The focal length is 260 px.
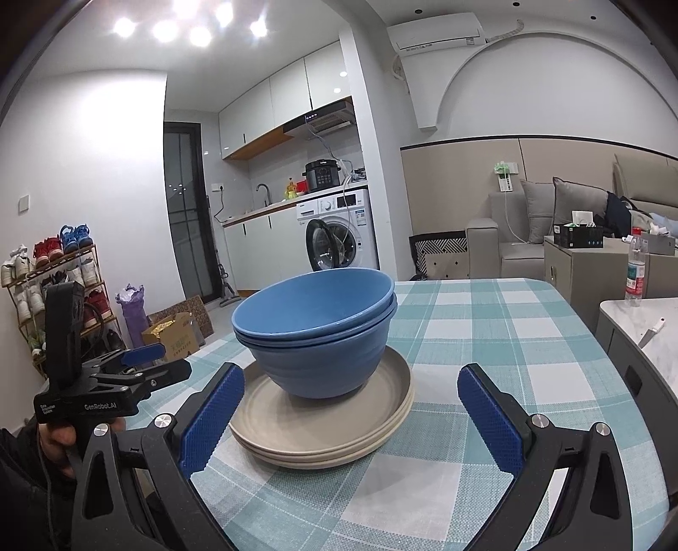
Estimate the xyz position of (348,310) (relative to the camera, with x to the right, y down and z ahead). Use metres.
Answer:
(-0.003, 0.020, 0.312)

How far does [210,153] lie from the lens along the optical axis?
2344mm

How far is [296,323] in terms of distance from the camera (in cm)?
31.4

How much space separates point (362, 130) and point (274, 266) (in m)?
1.46

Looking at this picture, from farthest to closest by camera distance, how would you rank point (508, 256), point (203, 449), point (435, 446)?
point (508, 256)
point (435, 446)
point (203, 449)

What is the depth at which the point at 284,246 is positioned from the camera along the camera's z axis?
2.26m

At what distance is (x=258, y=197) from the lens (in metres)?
2.88

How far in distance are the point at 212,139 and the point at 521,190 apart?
3.18m

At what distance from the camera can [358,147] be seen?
212.8cm

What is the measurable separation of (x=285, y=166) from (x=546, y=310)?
2.84m

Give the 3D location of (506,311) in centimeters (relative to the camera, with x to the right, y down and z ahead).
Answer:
(28.3, 3.2, 41.3)

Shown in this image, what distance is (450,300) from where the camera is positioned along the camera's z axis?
20.45 inches

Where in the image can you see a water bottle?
[636,276]

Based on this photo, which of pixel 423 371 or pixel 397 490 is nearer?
pixel 397 490

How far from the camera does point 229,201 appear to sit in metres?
2.65

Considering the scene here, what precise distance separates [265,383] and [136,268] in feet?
5.67

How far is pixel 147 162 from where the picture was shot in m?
1.26

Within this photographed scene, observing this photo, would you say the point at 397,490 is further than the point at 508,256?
No
